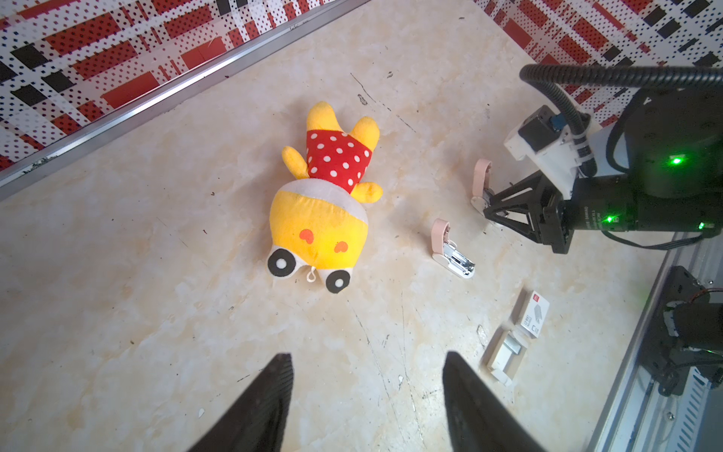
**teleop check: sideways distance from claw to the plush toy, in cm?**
4.6 cm left

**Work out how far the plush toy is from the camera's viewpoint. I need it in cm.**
~26.9 cm

